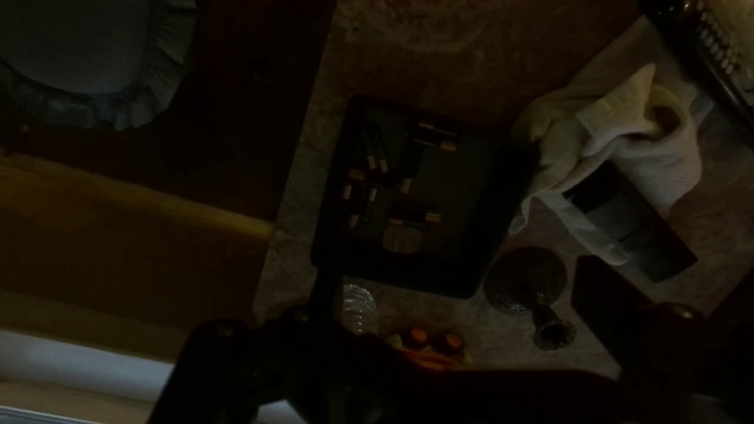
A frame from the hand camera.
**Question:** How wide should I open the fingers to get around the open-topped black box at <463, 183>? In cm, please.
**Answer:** 18cm

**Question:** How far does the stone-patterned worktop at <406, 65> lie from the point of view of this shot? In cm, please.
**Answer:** 38cm

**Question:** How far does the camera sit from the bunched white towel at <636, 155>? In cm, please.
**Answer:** 36cm

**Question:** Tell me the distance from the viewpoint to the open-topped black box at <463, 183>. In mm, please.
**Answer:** 433mm

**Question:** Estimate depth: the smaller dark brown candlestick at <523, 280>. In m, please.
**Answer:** 0.48m

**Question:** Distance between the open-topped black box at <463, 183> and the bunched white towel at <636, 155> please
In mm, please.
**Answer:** 150mm

